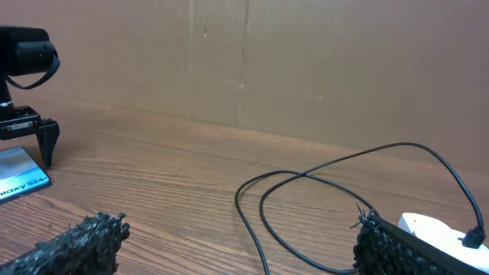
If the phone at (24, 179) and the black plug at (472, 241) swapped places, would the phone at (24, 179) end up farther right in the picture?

Yes

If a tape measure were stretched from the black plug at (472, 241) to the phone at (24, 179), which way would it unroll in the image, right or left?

Left

